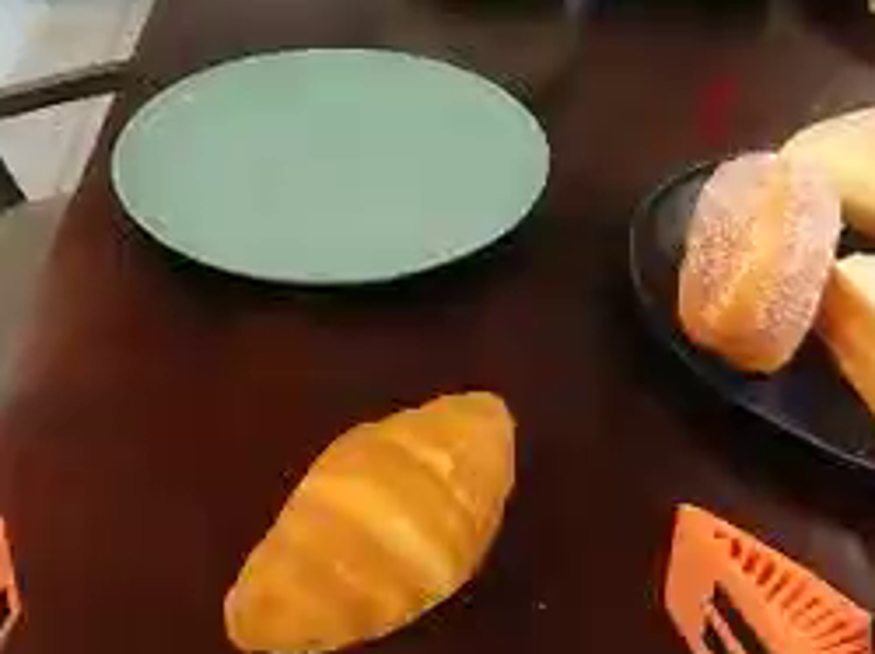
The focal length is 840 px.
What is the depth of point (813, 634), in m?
0.135
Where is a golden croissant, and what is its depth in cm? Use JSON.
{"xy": [390, 522], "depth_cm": 28.5}
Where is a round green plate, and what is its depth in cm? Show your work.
Location: (302, 162)
Endpoints: (113, 166), (547, 166)
Apparent span = 547 − 113 = 434 px
True span ≈ 25.4 cm
Distance = focal length × true span / apparent span = 840 × 25.4 / 434 = 49.2 cm
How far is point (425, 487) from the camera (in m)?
0.292
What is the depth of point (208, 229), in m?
0.457
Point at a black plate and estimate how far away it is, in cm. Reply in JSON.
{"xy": [810, 400], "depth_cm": 37.1}
